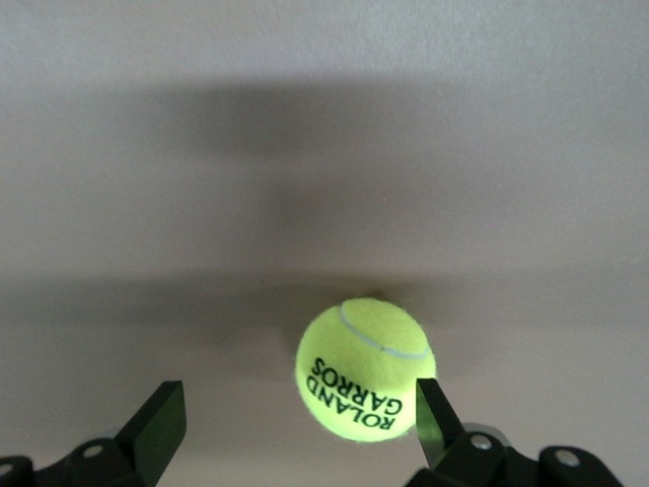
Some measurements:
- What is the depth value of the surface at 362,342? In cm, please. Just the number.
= 17.5
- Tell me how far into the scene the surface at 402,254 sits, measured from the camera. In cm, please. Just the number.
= 20.4
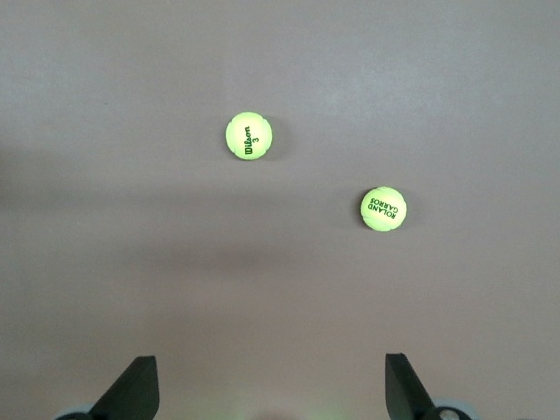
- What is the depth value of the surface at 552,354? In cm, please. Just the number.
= 65.2
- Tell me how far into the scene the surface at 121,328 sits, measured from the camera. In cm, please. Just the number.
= 69.2
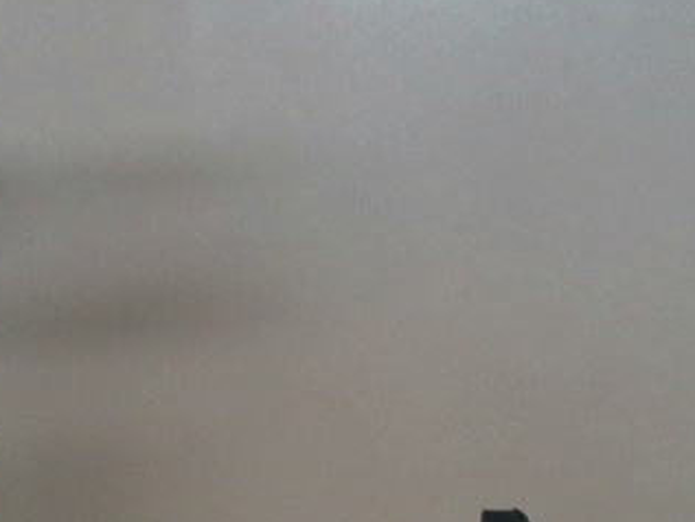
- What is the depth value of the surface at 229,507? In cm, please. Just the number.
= 67.3
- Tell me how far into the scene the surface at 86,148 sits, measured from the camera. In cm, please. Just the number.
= 59.2
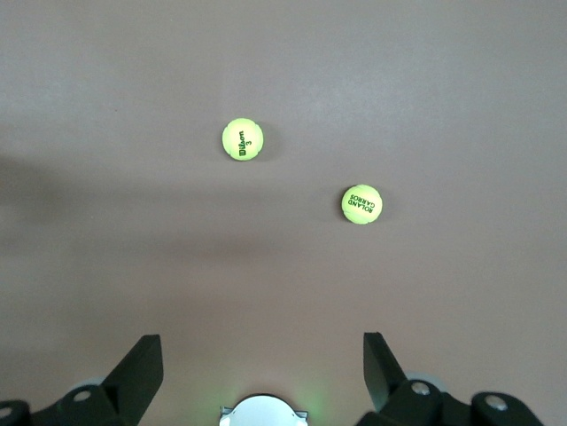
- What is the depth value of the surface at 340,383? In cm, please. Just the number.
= 71.2
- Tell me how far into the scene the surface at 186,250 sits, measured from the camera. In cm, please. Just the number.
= 65.4
